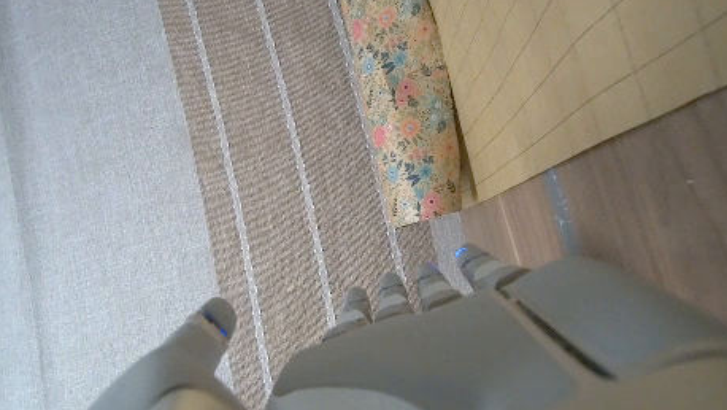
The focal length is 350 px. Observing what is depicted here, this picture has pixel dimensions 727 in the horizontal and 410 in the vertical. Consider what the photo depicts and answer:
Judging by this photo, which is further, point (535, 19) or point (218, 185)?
point (218, 185)

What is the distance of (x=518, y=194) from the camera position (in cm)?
29.1

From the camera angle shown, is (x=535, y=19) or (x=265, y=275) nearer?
(x=535, y=19)

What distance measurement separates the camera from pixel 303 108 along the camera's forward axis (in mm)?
536

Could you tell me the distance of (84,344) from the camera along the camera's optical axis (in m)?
0.507

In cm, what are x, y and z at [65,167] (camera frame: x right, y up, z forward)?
(-50.0, 5.8, 54.0)

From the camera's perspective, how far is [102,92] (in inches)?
21.66

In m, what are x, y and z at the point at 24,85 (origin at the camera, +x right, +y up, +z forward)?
(-0.593, 0.194, 0.560)

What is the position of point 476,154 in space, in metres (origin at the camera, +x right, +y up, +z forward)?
(0.109, 0.045, 0.370)

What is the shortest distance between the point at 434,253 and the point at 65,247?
1.927 ft

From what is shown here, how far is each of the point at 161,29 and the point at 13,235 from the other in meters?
0.409

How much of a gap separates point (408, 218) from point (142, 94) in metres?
0.474

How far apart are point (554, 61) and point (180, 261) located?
0.518 m

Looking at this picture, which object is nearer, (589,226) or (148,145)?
(589,226)

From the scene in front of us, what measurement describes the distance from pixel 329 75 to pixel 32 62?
0.527m

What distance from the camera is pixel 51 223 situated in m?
0.531

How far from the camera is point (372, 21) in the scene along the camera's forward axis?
418mm

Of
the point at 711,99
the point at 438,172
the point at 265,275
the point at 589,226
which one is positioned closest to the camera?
the point at 711,99

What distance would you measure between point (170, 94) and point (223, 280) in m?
0.288

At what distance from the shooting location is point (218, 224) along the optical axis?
1.706ft

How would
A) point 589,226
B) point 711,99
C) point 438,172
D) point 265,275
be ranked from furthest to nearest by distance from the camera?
1. point 265,275
2. point 438,172
3. point 589,226
4. point 711,99

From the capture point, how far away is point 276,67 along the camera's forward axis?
544mm

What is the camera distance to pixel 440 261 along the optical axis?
0.499 meters
